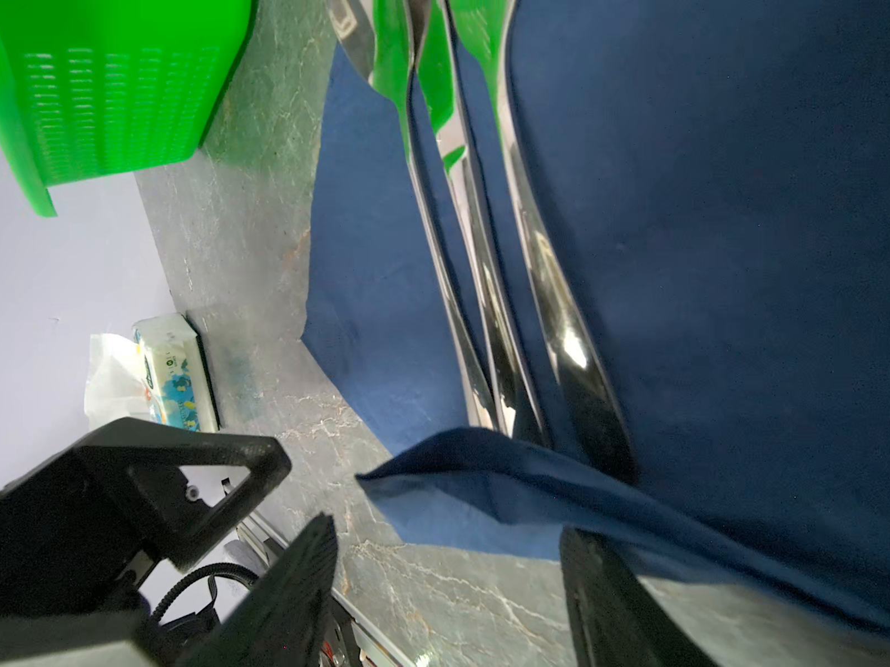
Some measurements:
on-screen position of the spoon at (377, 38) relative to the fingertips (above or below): above
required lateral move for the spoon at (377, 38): left
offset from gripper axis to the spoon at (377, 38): 0.021 m to the left and 0.109 m up
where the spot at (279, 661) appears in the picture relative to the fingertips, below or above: below
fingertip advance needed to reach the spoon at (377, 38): 0.083 m
